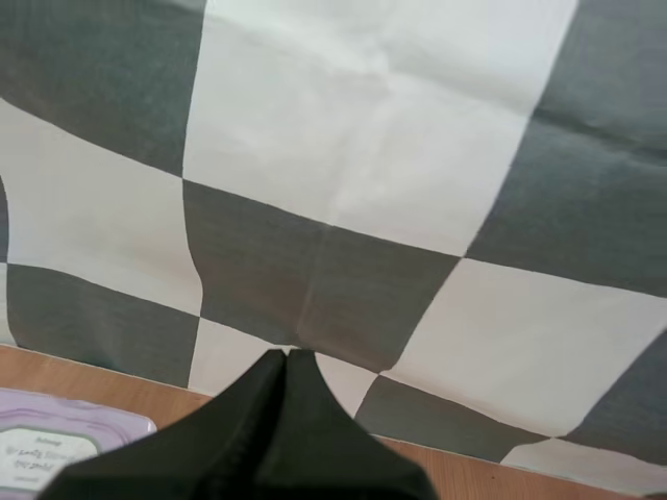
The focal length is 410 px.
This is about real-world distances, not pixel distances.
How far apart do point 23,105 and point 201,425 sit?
8.52 inches

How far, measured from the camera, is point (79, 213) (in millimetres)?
260

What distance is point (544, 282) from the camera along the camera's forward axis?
0.687ft

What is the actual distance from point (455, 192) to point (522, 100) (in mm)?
46

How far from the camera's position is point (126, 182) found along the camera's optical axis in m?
0.222

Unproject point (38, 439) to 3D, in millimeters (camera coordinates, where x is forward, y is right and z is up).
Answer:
(229, -170, -106)

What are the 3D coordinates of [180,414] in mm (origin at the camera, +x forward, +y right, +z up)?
(336, -130, -134)

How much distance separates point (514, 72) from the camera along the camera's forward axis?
0.527 ft

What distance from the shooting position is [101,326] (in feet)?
1.072

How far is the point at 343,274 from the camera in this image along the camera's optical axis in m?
0.226

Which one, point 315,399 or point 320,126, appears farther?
point 320,126

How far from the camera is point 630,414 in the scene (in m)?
0.278

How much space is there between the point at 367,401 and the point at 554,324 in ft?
0.551

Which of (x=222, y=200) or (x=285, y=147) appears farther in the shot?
(x=222, y=200)

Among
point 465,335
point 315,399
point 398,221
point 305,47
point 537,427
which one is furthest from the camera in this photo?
point 537,427

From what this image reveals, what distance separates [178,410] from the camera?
13.31 inches

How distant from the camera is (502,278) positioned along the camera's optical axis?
21.0 centimetres

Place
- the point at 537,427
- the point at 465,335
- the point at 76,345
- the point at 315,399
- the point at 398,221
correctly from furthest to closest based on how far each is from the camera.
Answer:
the point at 76,345, the point at 537,427, the point at 465,335, the point at 398,221, the point at 315,399

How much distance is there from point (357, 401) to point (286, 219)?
20.1 centimetres

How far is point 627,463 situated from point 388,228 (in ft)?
0.990

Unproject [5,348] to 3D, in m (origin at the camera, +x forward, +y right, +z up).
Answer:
(0.328, -0.271, -0.078)

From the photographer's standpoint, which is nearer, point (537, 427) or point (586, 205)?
point (586, 205)
